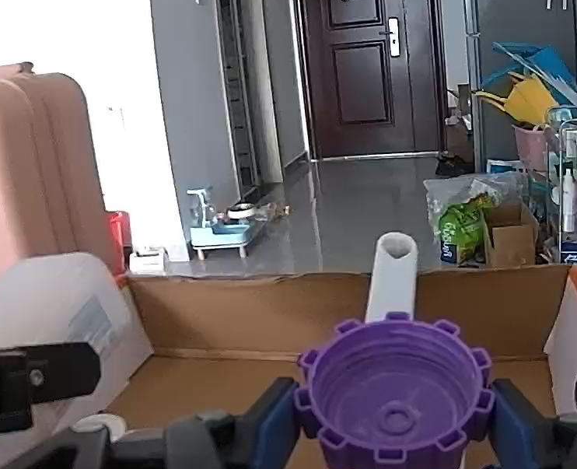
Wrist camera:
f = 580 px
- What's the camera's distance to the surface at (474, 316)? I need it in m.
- 0.36 m.
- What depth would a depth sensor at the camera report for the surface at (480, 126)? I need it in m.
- 2.79 m.
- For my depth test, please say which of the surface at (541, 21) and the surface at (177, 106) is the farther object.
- The surface at (177, 106).
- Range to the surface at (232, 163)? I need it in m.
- 3.58 m.
